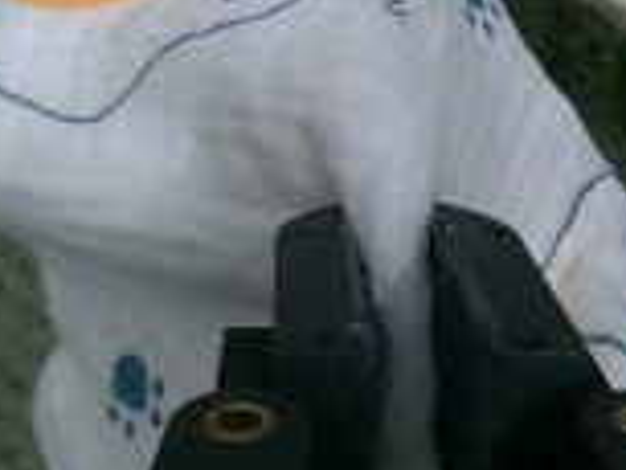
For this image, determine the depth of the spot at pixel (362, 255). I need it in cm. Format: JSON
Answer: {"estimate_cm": 10}
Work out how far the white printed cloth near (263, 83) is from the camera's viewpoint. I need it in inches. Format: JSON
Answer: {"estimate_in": 4}
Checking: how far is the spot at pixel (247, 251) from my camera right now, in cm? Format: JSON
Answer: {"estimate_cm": 11}
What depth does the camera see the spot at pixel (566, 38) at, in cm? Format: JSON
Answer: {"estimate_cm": 23}
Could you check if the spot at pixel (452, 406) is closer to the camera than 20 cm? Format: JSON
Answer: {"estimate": true}
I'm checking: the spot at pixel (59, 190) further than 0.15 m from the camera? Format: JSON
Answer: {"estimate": false}
